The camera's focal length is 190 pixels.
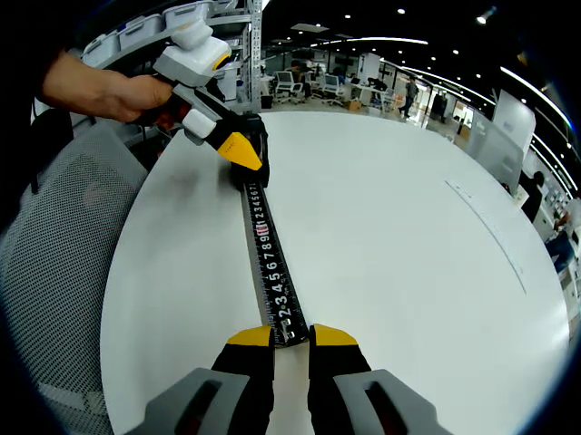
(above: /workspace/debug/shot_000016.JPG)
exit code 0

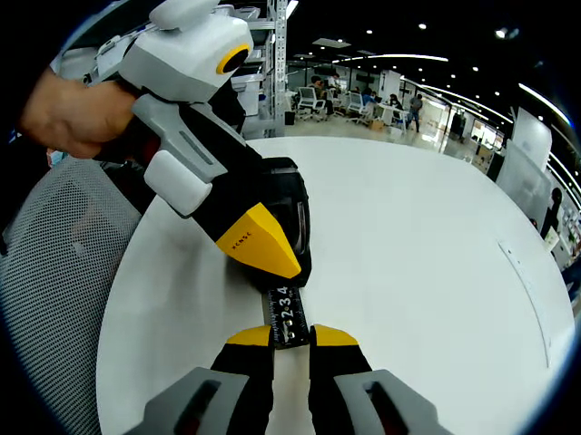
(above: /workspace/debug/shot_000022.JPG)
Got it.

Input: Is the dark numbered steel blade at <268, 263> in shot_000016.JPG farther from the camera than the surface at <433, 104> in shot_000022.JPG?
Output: no
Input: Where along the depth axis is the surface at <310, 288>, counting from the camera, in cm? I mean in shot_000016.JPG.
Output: roughly 15.1 cm
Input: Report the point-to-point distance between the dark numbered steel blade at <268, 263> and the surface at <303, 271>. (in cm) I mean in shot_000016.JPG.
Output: roughly 3.4 cm
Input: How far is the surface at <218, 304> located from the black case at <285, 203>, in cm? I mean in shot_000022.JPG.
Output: roughly 9.7 cm
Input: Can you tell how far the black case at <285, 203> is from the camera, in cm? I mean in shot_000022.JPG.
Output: roughly 12.6 cm
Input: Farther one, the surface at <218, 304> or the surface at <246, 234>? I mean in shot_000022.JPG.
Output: the surface at <218, 304>
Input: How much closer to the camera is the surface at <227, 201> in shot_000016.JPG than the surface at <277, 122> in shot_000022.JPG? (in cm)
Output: 58.0 cm
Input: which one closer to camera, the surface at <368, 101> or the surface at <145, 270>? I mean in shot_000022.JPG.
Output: the surface at <145, 270>
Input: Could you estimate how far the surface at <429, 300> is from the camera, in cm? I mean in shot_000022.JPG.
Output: roughly 14.2 cm
